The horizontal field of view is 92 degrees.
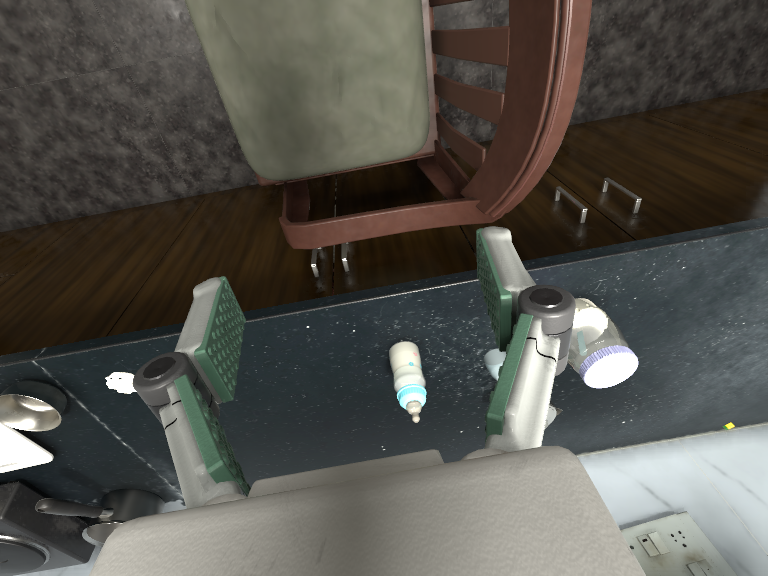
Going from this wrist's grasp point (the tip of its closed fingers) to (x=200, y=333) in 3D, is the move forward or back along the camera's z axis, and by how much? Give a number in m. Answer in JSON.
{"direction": "back", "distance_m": 0.035}

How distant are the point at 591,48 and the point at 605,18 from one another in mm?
74

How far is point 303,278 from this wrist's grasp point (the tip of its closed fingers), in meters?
0.612

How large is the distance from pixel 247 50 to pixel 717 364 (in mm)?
1068

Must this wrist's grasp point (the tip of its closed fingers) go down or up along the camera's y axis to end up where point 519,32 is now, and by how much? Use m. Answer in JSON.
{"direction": "up", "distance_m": 0.326}

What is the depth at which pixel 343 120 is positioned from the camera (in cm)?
72.5

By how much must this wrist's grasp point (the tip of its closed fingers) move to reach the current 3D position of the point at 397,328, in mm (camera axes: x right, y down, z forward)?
(34, 67, 437)

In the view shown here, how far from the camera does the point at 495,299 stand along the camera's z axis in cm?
12.2

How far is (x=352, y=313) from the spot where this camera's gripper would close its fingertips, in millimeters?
413

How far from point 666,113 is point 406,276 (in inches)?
43.61

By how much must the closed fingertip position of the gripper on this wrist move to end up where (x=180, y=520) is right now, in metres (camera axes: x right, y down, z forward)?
(-0.020, 0.039, -0.100)

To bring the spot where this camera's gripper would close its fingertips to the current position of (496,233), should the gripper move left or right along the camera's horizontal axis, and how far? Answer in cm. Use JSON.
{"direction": "right", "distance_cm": 5.6}

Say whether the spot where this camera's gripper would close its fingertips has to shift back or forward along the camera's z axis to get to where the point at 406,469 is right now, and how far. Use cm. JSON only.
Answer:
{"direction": "back", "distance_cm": 9.4}

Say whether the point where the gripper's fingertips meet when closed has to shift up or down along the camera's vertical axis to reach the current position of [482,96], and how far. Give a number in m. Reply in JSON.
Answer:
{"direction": "up", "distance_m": 0.302}

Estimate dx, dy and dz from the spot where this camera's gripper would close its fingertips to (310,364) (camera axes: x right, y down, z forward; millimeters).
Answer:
(-113, 132, 469)

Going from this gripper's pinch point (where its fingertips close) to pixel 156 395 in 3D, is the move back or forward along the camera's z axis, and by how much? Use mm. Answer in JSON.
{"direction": "back", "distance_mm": 52}

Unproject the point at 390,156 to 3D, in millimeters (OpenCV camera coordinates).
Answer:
(14, -277, 778)

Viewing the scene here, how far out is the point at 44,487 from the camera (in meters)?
0.777

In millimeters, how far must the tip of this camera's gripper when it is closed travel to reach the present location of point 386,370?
518

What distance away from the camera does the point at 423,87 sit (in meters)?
0.702
